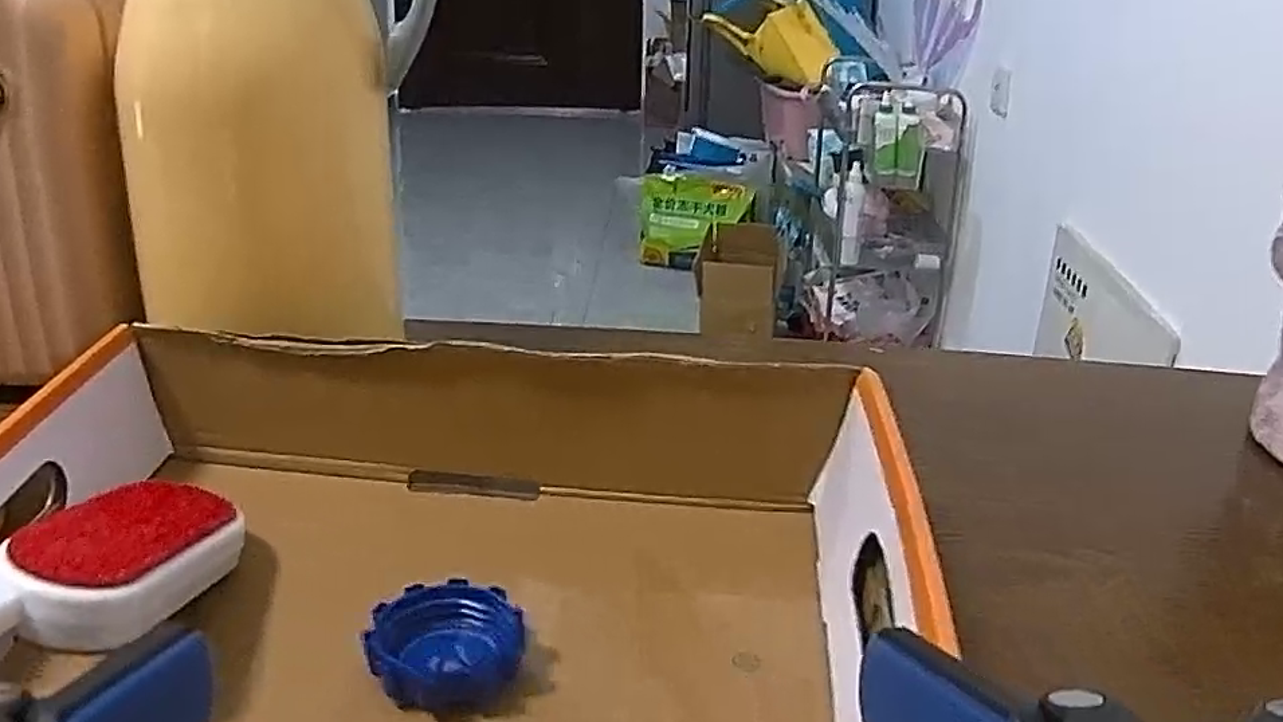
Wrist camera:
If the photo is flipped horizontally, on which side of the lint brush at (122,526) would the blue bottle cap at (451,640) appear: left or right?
Left.

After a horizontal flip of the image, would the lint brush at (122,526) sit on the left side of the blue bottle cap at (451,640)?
No.

